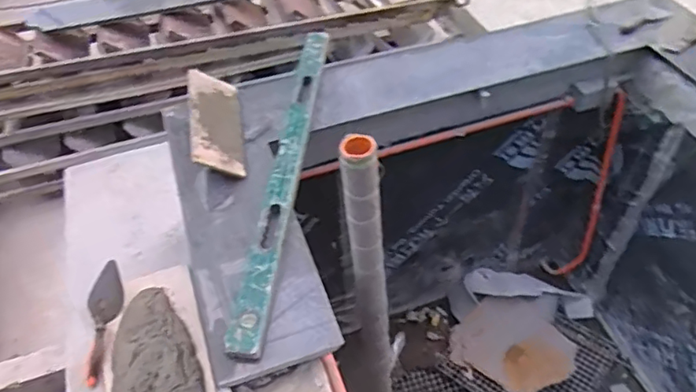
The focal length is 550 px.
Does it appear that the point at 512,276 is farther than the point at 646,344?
Yes

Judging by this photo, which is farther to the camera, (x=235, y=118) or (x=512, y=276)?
(x=512, y=276)

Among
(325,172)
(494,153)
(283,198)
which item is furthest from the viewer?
(494,153)

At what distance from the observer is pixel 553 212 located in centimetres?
215.7

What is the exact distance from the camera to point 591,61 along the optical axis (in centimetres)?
159.9

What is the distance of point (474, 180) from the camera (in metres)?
1.85

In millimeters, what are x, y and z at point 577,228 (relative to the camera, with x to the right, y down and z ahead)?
(936, 133, 2250)

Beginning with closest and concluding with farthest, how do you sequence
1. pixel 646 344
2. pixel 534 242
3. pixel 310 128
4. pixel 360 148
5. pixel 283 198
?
pixel 360 148, pixel 283 198, pixel 310 128, pixel 646 344, pixel 534 242

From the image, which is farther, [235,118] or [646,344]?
[646,344]

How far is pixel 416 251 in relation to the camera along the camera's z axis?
202.1cm

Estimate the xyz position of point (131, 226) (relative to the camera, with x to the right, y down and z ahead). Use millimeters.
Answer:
(-723, 101, 1844)

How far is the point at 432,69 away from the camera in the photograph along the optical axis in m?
1.47

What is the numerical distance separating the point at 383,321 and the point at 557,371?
101.7 cm

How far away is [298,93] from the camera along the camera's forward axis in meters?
1.47

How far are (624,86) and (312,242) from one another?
1.12 meters

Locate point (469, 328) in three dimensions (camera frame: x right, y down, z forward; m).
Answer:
(0.487, 0.531, 2.209)

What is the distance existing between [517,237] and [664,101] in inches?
30.79

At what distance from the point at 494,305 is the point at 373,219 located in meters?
1.34

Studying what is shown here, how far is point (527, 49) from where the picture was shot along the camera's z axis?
157.8cm

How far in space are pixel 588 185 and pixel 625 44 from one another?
61.0cm

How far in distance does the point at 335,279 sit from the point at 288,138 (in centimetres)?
82.5

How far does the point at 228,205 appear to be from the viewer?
1283 mm

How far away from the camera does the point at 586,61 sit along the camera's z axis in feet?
5.24
